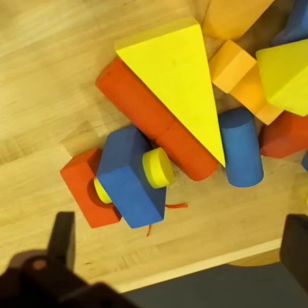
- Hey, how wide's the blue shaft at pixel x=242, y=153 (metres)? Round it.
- roughly 0.03 meters
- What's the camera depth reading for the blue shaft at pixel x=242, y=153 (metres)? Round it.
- The depth is 0.38 meters.
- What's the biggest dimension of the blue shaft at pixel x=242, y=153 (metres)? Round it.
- Roughly 0.08 meters.
